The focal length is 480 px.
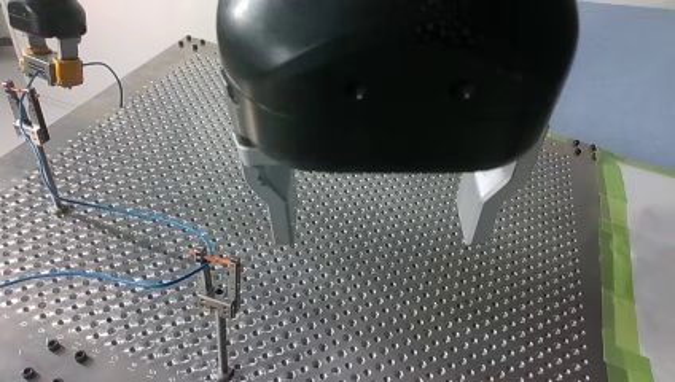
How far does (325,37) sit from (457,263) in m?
0.57

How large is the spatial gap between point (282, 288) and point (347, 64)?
492 mm

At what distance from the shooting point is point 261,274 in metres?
0.56

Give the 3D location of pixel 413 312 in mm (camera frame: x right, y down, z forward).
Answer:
(81, 126, 548)

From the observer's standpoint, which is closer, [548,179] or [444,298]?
[444,298]

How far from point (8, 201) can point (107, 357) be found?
26.8cm

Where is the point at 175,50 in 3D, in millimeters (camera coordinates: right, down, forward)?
(-321, -293, 941)

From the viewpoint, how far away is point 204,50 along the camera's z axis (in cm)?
95.7

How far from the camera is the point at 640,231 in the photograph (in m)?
0.72

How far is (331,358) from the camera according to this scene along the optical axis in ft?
1.61

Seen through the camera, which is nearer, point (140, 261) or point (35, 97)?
point (35, 97)

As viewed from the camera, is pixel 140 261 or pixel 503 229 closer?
pixel 140 261

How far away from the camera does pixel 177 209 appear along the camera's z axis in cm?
61.9

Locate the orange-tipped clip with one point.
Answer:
(217, 258)

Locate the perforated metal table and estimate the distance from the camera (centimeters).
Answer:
(414, 319), 54.2 centimeters

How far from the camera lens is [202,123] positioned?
0.77m

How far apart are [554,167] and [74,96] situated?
67.53 inches

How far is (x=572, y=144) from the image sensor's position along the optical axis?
88.1 cm

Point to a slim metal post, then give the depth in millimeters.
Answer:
(222, 335), 419 millimeters

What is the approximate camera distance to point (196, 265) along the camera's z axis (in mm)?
556
